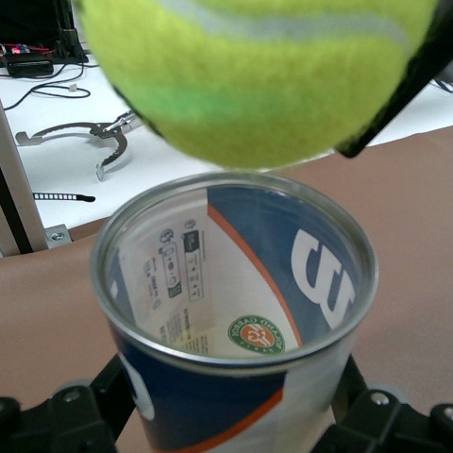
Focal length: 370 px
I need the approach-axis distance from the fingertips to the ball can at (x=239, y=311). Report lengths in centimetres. 0.9 cm forward.
